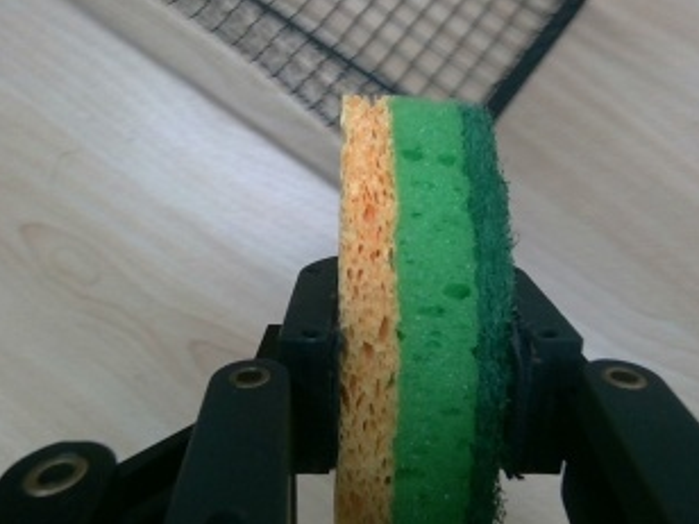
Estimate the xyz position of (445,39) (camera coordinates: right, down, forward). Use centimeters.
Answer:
(4.8, -11.0, 24.3)

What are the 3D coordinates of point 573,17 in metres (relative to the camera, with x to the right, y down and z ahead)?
(0.112, -0.123, 0.242)

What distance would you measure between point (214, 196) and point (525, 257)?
0.145 meters

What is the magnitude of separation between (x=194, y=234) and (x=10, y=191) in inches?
3.53

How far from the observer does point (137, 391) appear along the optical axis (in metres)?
0.214

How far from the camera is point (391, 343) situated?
7.4 cm

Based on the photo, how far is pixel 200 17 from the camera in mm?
248

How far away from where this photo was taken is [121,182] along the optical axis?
0.766ft

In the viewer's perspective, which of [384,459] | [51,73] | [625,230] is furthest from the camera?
[51,73]

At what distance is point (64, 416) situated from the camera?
0.697 ft

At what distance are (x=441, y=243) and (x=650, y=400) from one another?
3.6 centimetres

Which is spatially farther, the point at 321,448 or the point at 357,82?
the point at 357,82

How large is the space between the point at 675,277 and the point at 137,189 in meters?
0.249

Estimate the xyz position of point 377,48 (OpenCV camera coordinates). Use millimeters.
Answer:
(14, -105, 243)

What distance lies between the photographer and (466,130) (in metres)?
0.082

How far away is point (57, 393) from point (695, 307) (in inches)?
11.10

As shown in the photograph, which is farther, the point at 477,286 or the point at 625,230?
the point at 625,230

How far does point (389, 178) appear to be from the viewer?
80 mm

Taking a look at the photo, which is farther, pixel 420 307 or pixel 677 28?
pixel 677 28

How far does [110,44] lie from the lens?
0.248 m

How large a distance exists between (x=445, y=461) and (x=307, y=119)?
0.196 meters

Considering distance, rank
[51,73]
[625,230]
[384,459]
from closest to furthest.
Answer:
[384,459]
[625,230]
[51,73]

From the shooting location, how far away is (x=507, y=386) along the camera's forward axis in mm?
76
